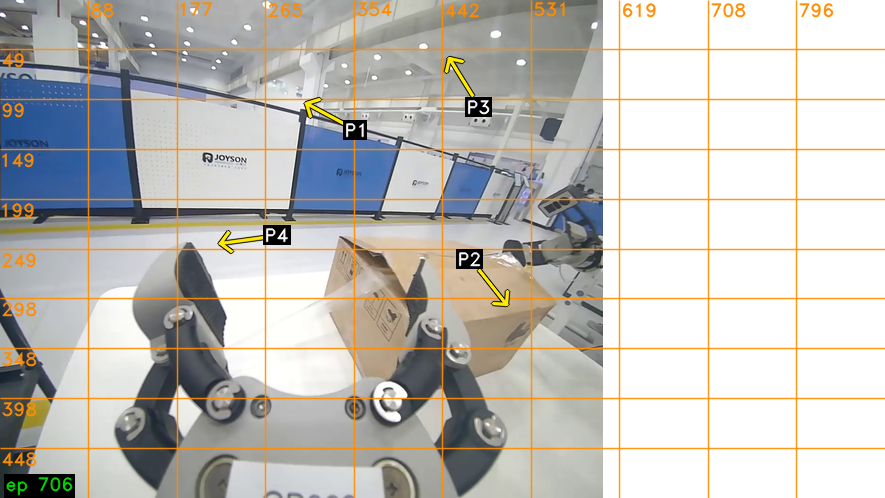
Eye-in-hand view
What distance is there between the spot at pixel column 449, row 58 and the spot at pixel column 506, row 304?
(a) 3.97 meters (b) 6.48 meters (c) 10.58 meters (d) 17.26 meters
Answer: (c) 10.58 meters
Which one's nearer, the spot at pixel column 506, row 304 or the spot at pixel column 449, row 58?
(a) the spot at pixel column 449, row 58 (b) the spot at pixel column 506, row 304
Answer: (b) the spot at pixel column 506, row 304
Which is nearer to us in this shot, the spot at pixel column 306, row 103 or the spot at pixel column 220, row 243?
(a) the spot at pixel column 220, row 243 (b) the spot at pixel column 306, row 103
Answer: (a) the spot at pixel column 220, row 243
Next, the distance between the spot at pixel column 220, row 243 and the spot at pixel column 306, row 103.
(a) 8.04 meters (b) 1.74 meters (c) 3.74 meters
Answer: (a) 8.04 meters
